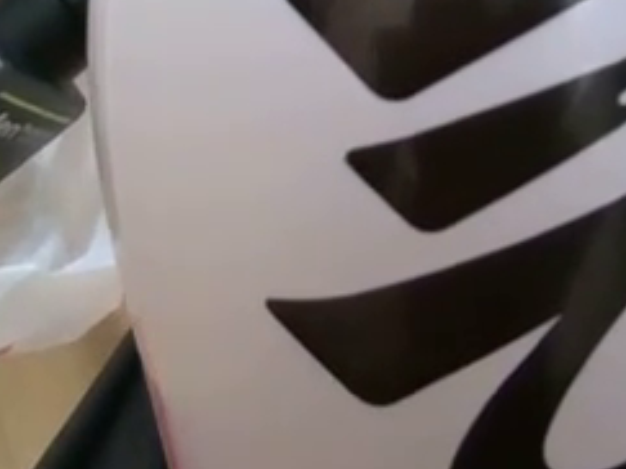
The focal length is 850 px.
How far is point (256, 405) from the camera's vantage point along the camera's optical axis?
0.067 metres

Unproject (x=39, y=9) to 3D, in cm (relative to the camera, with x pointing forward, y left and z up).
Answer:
(25.5, 7.6, 6.2)

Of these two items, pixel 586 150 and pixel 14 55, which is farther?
pixel 14 55

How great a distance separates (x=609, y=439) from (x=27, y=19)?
0.229m

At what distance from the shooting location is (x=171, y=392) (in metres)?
0.074

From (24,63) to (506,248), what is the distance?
221 millimetres

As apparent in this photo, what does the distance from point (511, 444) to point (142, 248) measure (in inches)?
1.27

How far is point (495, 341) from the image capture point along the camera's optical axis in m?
0.060

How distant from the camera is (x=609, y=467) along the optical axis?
0.214 ft

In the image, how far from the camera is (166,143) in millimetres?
62

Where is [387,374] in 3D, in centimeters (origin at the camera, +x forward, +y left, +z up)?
(6.2, -0.6, -1.0)

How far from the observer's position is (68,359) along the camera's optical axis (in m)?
0.406

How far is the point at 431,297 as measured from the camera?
0.059 meters

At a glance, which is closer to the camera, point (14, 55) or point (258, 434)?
point (258, 434)

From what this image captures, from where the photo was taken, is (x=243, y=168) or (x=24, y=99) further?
(x=24, y=99)

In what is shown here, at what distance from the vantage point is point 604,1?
53 millimetres

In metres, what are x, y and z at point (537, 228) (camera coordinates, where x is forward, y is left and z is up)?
(0.057, -0.015, 0.000)

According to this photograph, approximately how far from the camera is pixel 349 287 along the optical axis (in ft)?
0.198
